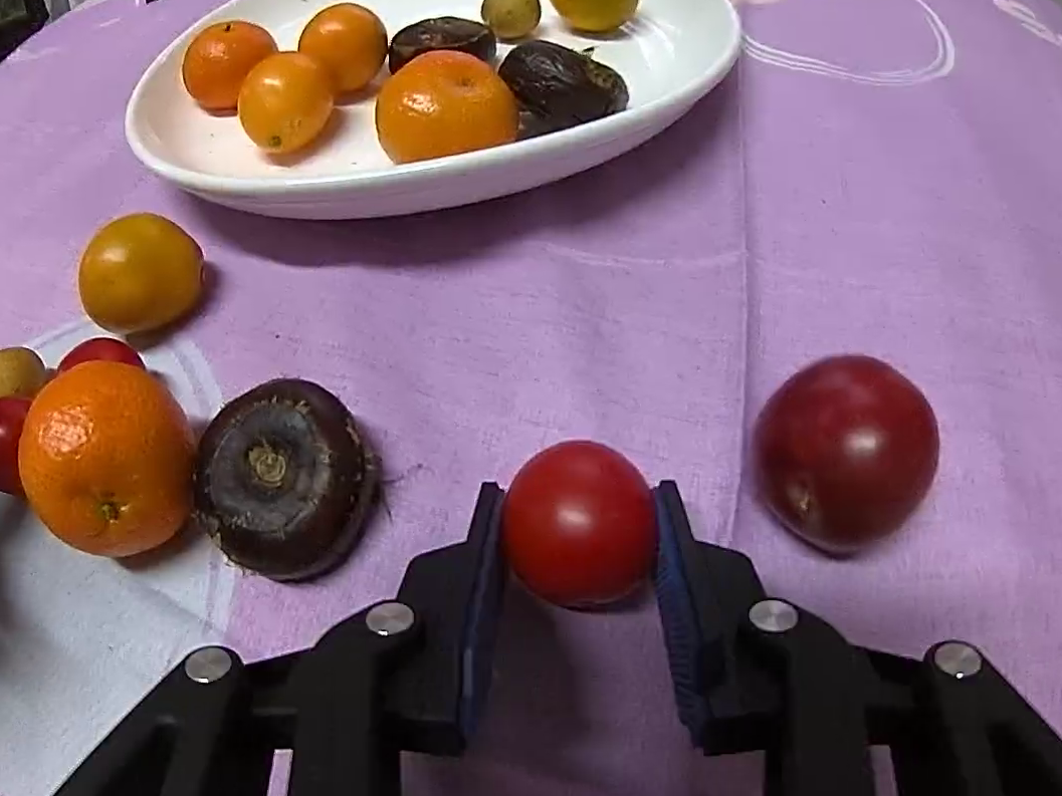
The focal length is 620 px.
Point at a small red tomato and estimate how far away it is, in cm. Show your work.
Position in the image: (577, 520)
Endpoints: (503, 525), (655, 525)
Size in pixels = 655 - 503 = 152 px
Physical size ~ 2.7 cm
Depth = focal length * physical size / size in pixels = 620 * 2.7 / 152 = 11.0 cm
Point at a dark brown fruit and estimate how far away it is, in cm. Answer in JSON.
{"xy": [280, 477], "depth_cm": 11.2}
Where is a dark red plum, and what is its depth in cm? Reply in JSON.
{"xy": [846, 452], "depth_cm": 10.3}
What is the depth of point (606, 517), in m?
0.102
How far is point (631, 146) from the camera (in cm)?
17.5
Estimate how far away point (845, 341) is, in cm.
15.3
